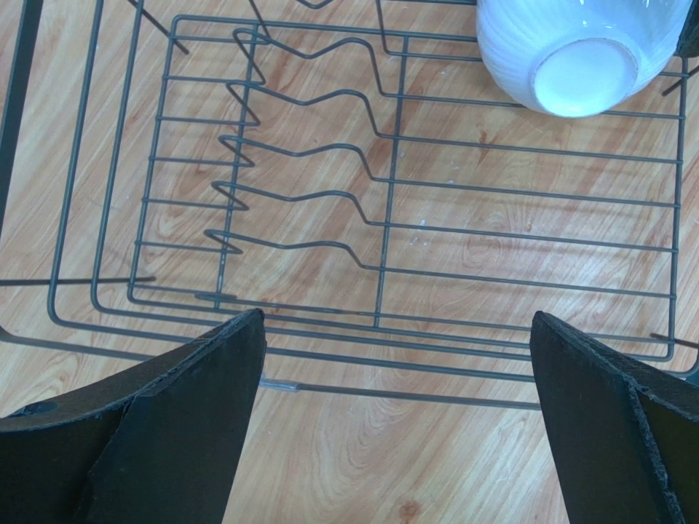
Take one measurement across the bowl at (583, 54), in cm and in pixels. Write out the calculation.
Actual size ≈ 10.1 cm
Edges: (482, 58), (669, 58)
Size in the image = 669 - 482 = 187 px
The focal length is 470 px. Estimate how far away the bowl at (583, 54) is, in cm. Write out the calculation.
Distance from the camera = focal length · actual size / size in the image = 470 · 10.1 / 187 = 25.4 cm
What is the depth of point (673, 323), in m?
0.321
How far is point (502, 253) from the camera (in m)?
0.337
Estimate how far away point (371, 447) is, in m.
0.330
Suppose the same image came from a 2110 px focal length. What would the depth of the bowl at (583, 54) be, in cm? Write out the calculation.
Distance from the camera = focal length · actual size / size in the image = 2110 · 10.1 / 187 = 114.0 cm
